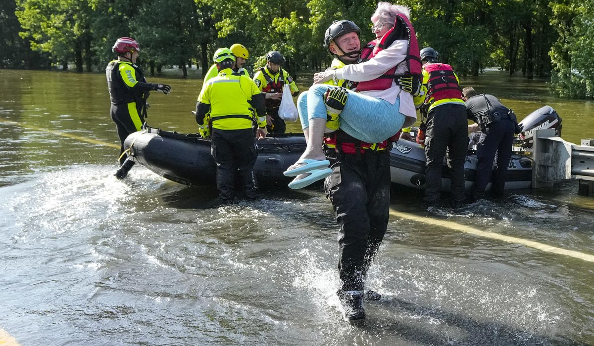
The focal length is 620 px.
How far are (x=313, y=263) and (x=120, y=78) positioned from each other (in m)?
4.97

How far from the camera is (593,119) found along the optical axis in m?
16.0

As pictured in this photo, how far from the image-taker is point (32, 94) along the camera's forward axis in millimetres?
25781

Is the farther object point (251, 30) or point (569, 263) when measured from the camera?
point (251, 30)

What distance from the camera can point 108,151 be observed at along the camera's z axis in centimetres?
1126

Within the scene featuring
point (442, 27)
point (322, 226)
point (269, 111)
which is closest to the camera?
point (322, 226)

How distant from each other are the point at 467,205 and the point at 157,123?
9441mm

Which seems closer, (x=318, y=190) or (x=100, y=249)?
(x=100, y=249)

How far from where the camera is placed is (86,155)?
10797 millimetres

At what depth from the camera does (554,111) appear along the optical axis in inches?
354

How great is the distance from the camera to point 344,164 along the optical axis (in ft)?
13.4

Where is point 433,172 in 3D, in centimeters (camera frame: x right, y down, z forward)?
(165, 0, 753)

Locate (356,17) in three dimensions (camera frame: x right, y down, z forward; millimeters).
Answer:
(2686, -7011, 27938)

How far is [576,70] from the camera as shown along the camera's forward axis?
893 inches

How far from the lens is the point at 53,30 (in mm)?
51625

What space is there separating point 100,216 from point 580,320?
16.1 feet

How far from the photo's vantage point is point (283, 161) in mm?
8273

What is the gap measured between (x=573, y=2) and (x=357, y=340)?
2447 cm

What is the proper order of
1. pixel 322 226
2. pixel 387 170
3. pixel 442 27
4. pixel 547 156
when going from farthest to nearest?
pixel 442 27 → pixel 547 156 → pixel 322 226 → pixel 387 170

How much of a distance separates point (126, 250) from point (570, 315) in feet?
12.1

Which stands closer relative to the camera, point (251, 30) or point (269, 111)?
point (269, 111)

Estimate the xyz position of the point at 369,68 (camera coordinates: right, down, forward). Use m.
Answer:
(0.45, -0.66, 3.90)

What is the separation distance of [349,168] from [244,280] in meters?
1.40
